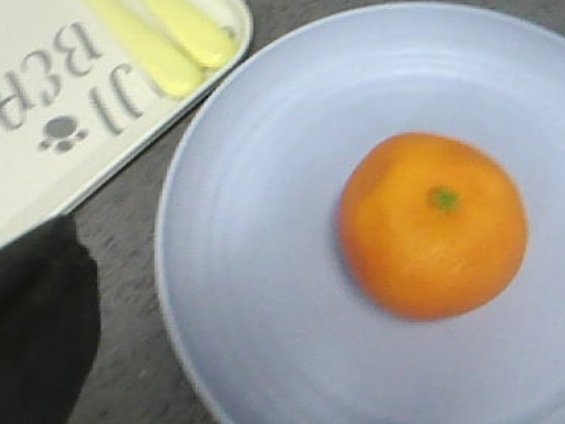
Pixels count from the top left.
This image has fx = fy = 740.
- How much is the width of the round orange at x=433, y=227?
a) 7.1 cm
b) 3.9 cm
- a) 7.1 cm
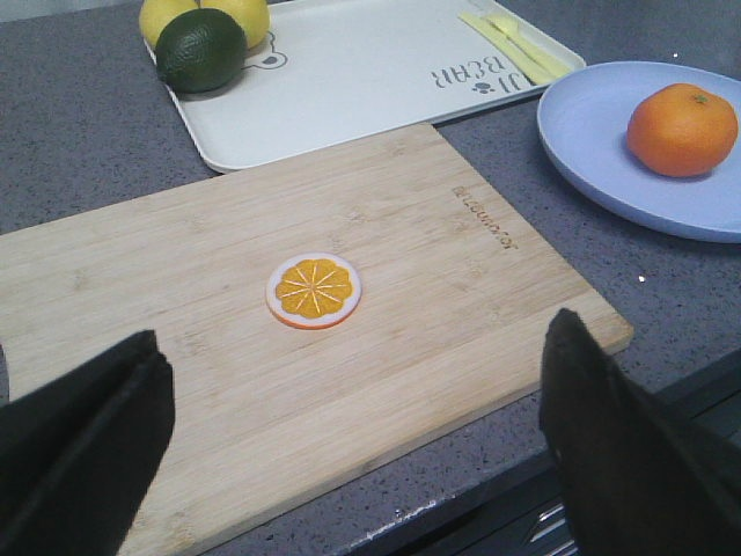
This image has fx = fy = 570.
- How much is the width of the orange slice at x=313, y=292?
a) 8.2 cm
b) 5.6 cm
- b) 5.6 cm
